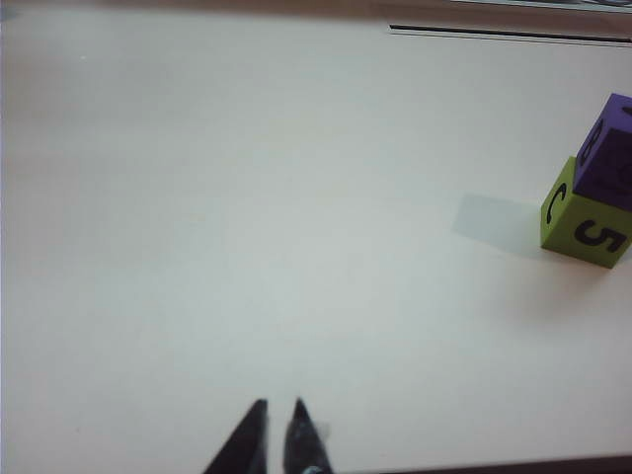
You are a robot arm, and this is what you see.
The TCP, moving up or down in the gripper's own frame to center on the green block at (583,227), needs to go 6.2 cm down.
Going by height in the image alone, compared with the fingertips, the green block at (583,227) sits higher.
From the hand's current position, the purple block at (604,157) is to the right.
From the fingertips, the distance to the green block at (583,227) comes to 28.2 cm.
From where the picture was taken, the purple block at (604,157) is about 27.4 cm away.
